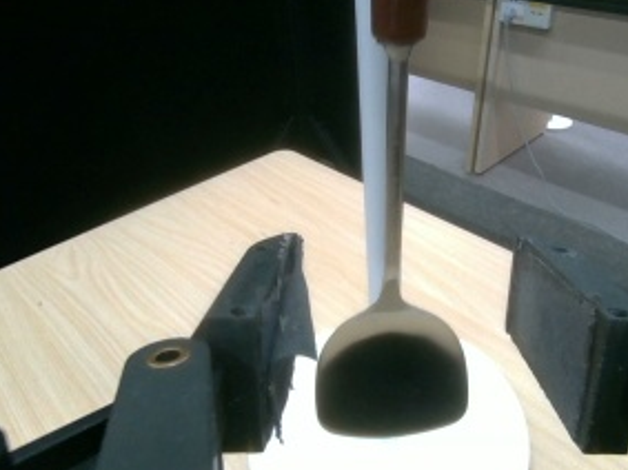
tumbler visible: 0
